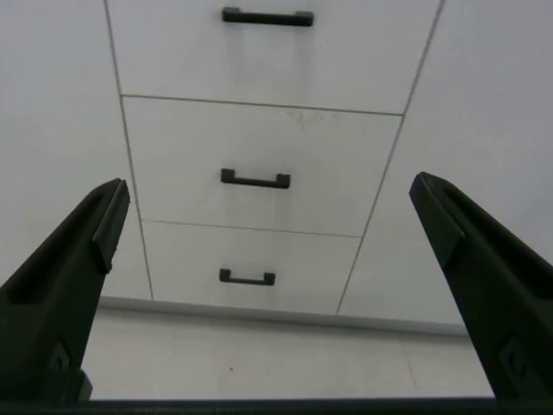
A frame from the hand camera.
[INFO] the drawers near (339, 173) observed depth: 0.568 m
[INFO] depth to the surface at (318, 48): 0.462 m
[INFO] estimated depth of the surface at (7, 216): 0.625 m
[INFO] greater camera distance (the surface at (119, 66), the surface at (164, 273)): the surface at (164, 273)
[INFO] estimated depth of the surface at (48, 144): 0.538 m
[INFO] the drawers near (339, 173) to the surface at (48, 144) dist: 0.427 m
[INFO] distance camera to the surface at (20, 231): 0.645 m
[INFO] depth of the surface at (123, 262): 0.682 m
